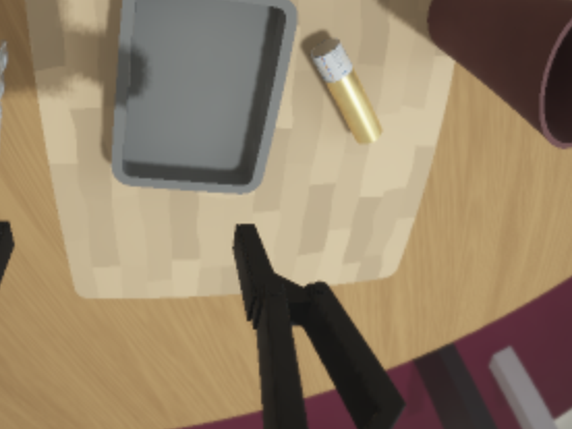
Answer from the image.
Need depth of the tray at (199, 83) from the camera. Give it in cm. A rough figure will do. 23 cm
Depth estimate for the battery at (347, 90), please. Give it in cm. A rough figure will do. 24 cm
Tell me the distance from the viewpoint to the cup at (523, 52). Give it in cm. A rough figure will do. 17 cm
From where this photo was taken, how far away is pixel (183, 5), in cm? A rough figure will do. 20 cm
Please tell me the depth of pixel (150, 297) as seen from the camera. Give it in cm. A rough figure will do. 32 cm
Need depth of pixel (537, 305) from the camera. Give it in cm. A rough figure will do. 189 cm
